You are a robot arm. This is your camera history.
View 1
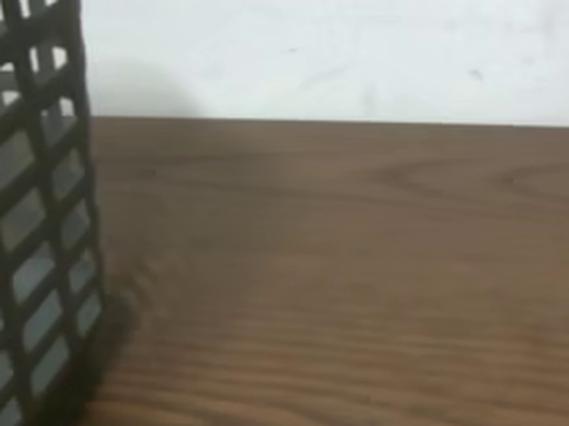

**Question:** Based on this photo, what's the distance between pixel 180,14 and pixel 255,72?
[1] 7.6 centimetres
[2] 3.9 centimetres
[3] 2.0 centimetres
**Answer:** 1

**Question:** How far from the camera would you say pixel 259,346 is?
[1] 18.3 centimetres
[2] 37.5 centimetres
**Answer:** 2

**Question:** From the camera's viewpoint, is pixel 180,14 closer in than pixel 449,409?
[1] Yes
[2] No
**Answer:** 2

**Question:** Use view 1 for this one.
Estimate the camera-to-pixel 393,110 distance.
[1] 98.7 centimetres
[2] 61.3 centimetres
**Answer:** 2

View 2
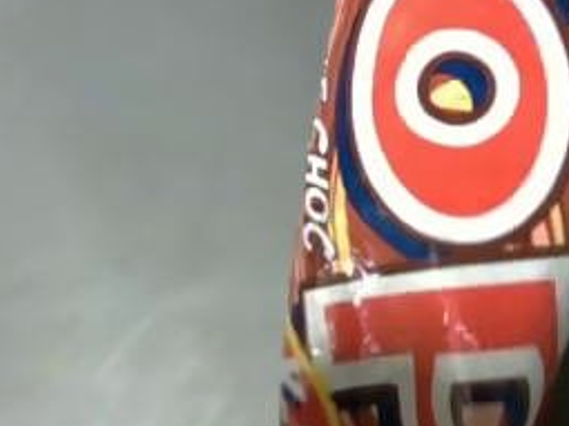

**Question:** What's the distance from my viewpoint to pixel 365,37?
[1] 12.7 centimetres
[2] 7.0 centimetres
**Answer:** 2

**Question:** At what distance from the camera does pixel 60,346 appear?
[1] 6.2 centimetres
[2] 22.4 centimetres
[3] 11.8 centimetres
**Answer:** 3

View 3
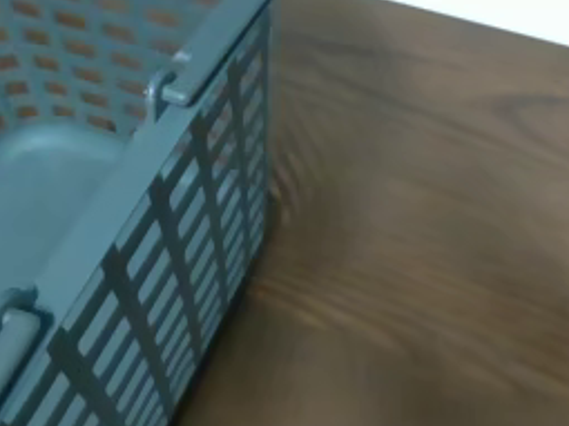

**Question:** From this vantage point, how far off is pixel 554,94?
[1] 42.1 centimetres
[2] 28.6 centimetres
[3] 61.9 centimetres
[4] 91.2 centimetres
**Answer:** 3

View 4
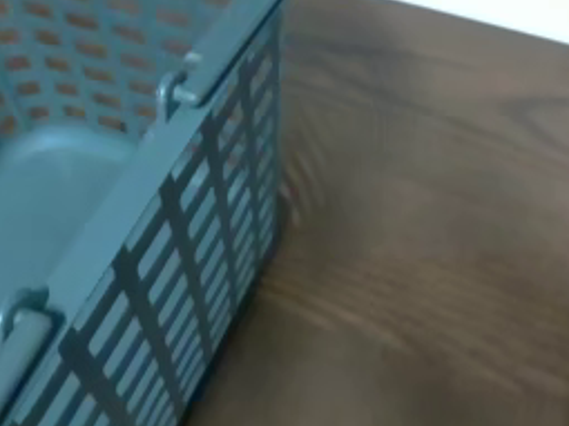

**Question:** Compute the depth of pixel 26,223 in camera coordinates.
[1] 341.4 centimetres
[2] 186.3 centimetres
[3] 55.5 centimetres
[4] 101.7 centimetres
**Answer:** 3

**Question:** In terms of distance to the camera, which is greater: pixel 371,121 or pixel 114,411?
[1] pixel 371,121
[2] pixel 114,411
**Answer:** 1

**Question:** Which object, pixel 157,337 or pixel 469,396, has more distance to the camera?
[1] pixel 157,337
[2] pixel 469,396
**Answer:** 2

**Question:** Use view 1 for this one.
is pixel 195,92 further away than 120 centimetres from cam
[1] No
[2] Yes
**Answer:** 1

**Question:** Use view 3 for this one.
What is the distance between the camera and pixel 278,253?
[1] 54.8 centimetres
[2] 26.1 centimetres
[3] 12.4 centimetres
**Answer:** 1

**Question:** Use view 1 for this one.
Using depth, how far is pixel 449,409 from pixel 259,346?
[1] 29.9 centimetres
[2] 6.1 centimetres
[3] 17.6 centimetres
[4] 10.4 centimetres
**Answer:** 4

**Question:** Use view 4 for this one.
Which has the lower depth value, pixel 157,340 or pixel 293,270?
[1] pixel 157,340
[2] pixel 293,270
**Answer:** 1

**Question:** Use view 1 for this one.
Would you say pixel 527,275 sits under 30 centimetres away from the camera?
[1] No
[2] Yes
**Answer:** 1

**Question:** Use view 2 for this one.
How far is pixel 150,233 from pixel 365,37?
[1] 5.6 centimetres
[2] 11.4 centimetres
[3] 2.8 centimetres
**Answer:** 1

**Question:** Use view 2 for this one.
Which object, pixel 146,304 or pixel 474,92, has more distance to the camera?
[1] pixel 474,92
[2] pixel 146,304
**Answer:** 2

